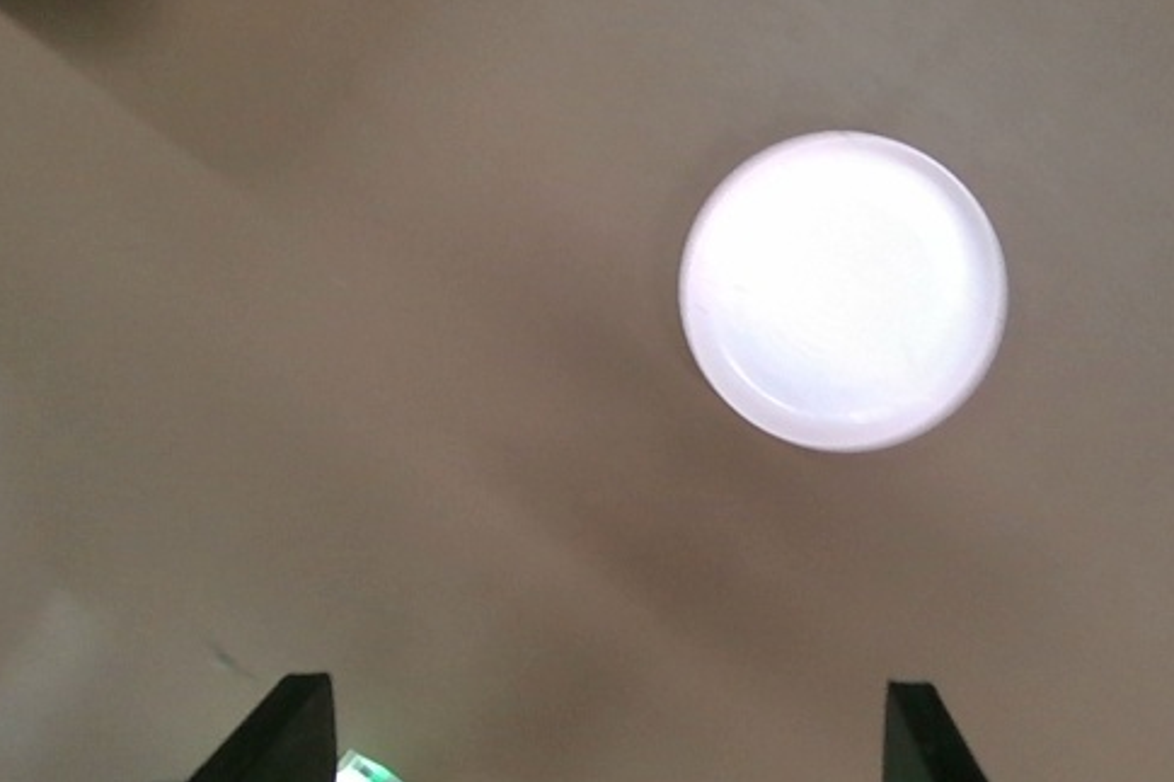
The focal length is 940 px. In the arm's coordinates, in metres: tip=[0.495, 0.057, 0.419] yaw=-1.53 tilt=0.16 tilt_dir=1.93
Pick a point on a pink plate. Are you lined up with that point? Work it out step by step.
Pink plate: at (846, 291)
Going straight down, the gripper lands at: (758, 346)
Gap right in the image: about 0.052 m
Gap up in the image: about 0.034 m
Image right, in the arm's axes = (cos(yaw), sin(yaw)) = (cos(-1.53), sin(-1.53)) = (0.041, -0.999)
Image up, in the arm's axes = (-sin(yaw), cos(yaw)) = (0.999, 0.041)
Move = gap right * image right + gap up * image up = 0.052 * (0.041, -0.999) + 0.034 * (0.999, 0.041) = (0.036, -0.051) m
Target = tip + move = (0.495, 0.057) + (0.036, -0.051) = (0.531, 0.006) m
Length of the move = sqrt(0.036^2 + (-0.051)^2) = 0.062 m
Lined up (within 0.02 m)? 0.062 >= 0.02, so no
